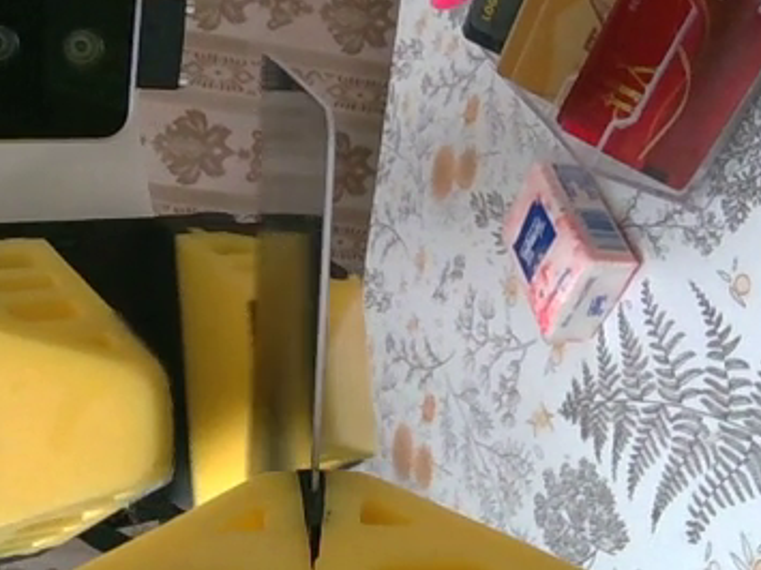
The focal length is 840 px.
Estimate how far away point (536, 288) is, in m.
0.396
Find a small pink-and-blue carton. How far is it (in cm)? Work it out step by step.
Pixel: (569, 245)
Edge pixels: (544, 160), (599, 325)
Size in pixels = √((599 - 544)² + (325 - 160)²) = 174 px
True size ≈ 8.2 cm
Depth = focal length × true size / size in pixels = 840 × 8.2 / 174 = 39.6 cm
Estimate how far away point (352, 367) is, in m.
0.136
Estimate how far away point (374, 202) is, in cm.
73.3
